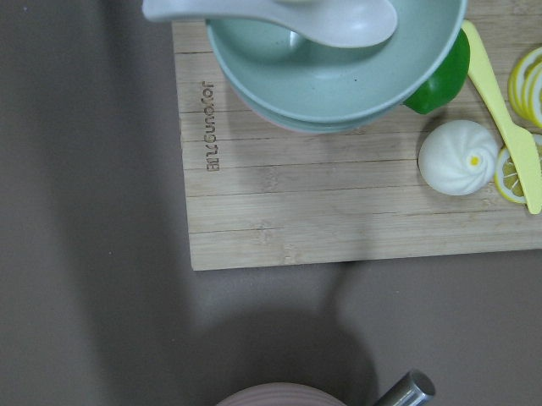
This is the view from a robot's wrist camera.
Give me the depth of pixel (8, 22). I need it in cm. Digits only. 30.7
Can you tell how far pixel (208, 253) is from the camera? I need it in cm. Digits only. 32.9
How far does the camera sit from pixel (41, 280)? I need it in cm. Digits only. 33.9
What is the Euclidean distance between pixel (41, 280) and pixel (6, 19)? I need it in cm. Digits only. 21.5
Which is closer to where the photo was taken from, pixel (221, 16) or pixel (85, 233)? pixel (221, 16)
